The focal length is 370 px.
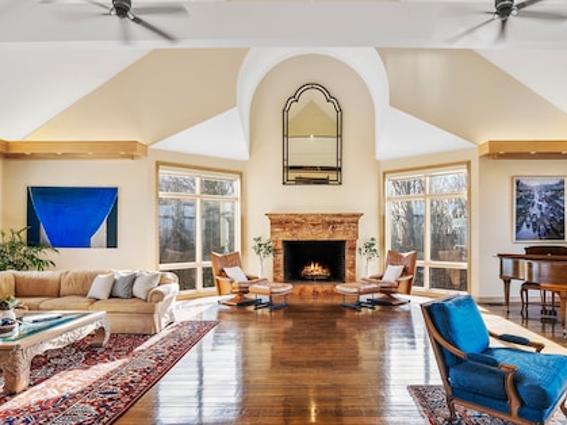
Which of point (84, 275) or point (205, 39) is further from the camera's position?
point (84, 275)

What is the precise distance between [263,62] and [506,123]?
5.05 m

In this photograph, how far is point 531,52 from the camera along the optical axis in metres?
5.83

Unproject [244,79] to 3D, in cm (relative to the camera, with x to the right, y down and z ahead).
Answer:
(-75, -266, 757)

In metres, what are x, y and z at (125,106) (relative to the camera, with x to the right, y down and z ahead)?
(-2.88, -1.95, 7.15)

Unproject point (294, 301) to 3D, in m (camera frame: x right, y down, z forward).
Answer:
(0.25, 1.80, 7.46)

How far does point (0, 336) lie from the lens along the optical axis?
3.77 metres

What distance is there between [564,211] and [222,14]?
23.2 ft

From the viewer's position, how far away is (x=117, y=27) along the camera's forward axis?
4.45m

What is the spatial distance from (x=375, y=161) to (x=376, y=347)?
16.7ft

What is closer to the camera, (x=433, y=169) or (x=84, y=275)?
(x=84, y=275)

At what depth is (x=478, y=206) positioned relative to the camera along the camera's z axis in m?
7.02

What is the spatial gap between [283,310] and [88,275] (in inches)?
125

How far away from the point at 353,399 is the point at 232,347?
1946mm

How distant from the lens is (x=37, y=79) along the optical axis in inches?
245

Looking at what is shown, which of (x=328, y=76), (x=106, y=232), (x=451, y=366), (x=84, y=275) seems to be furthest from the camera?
(x=328, y=76)

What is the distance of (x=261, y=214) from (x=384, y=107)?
3548 millimetres

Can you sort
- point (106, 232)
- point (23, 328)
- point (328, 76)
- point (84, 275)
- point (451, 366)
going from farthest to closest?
point (328, 76)
point (106, 232)
point (84, 275)
point (23, 328)
point (451, 366)

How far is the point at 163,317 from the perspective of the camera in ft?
18.2

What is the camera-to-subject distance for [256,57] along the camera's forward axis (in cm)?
760

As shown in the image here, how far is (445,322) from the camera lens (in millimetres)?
2689

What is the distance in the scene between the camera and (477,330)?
2875mm

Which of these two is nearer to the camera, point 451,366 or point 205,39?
point 451,366
